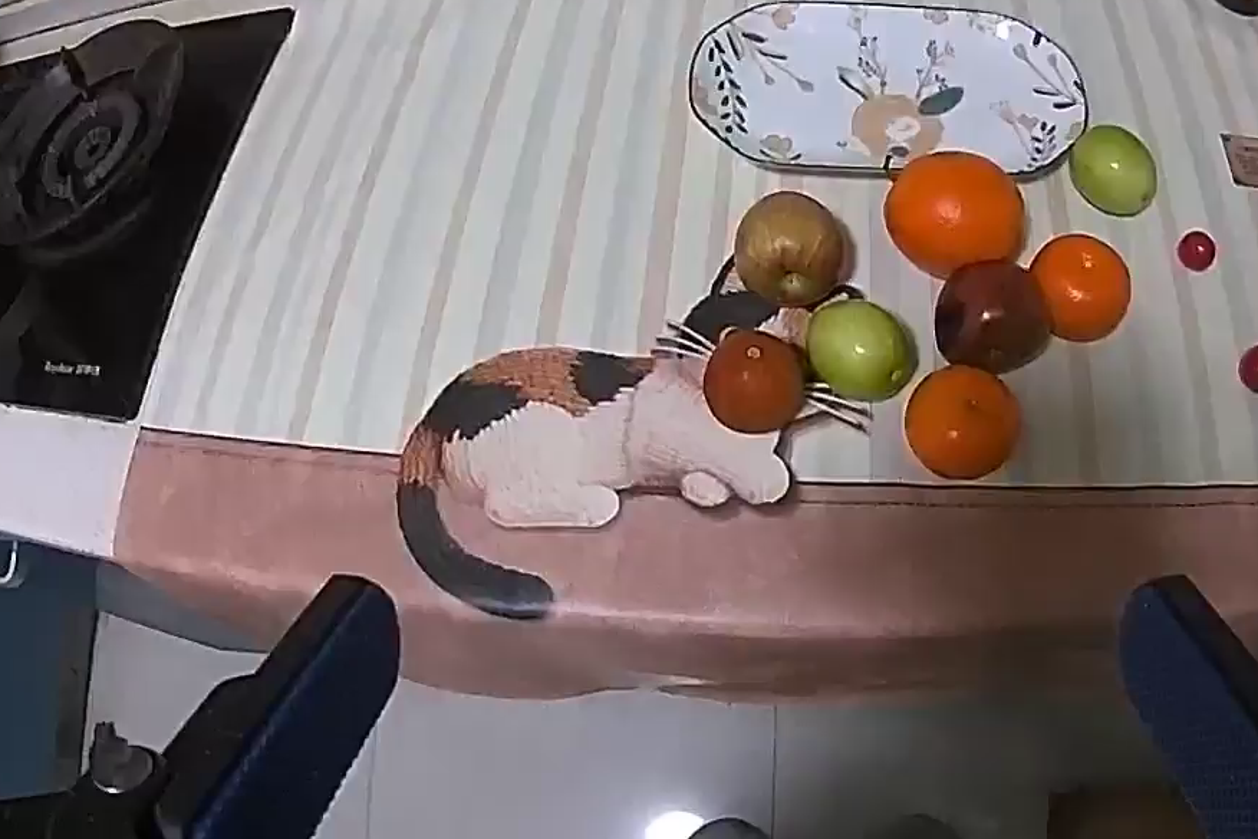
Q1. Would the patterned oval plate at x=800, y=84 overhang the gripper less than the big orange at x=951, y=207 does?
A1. no

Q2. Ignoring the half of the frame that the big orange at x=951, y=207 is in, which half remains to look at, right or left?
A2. left

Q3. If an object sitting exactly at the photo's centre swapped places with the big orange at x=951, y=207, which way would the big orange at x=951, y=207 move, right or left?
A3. left

